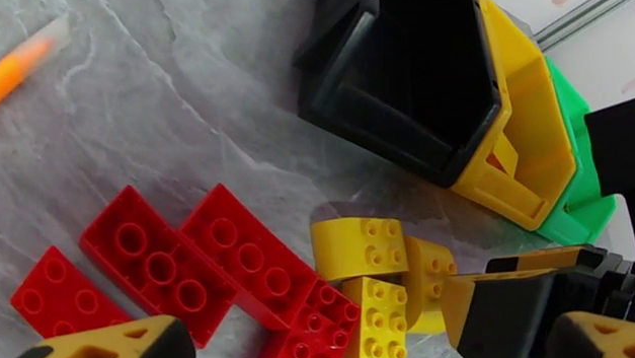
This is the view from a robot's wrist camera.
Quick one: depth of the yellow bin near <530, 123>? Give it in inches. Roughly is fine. ~15 in.
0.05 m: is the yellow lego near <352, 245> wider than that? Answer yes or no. No.
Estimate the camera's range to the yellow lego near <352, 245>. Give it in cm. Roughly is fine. ~22 cm.
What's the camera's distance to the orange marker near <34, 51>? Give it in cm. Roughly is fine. ~14 cm.
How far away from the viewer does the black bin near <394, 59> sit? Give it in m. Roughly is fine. ~0.36 m.
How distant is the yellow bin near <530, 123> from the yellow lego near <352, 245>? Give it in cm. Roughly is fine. ~25 cm.
